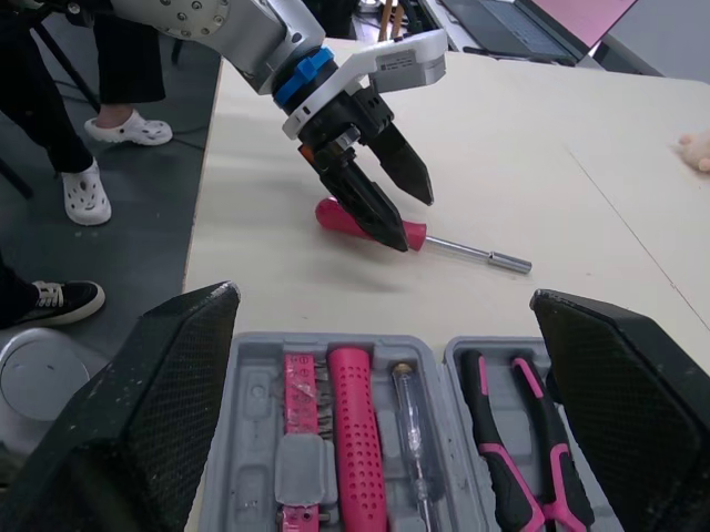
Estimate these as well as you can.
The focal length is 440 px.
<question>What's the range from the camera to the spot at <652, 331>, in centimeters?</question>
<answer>7.1cm</answer>
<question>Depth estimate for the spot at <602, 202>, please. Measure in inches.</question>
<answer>17.2in</answer>
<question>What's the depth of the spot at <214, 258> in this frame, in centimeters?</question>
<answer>30.6cm</answer>
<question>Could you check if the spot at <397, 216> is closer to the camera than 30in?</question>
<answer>yes</answer>
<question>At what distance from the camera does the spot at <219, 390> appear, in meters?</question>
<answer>0.087m</answer>
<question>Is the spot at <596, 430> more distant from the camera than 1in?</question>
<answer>yes</answer>
